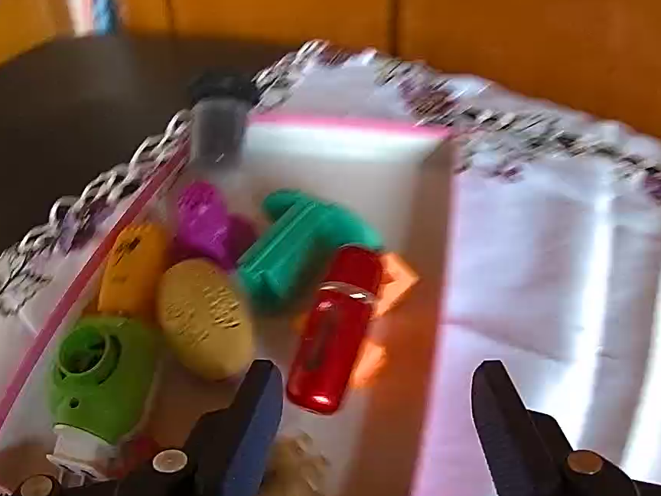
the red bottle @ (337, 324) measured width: 1.0 inches
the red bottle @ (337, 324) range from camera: 7.4 inches
